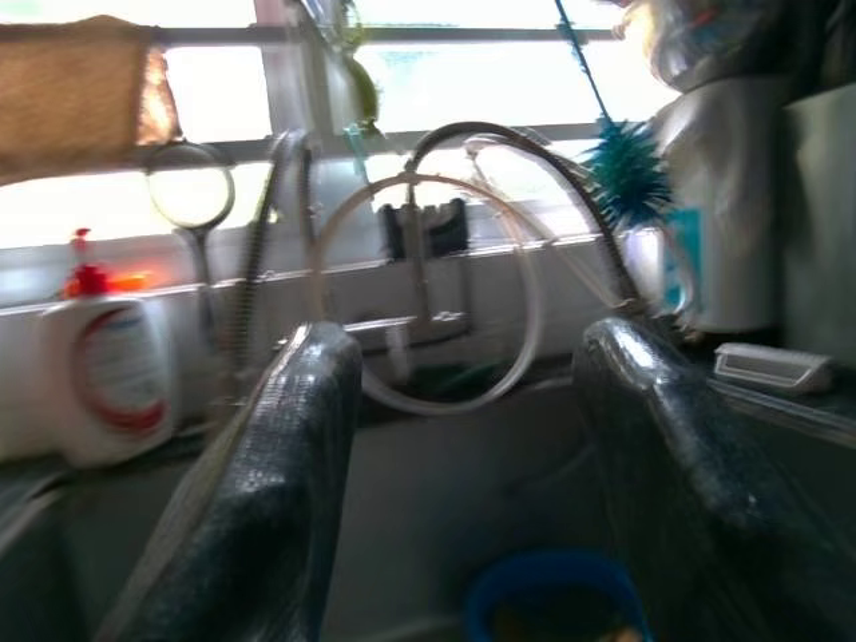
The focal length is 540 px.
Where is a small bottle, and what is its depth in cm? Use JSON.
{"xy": [104, 373], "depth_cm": 41.2}
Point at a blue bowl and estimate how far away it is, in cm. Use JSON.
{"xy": [542, 569], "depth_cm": 52.0}
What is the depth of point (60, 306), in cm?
40.3
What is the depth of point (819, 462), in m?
0.359
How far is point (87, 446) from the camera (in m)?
0.412
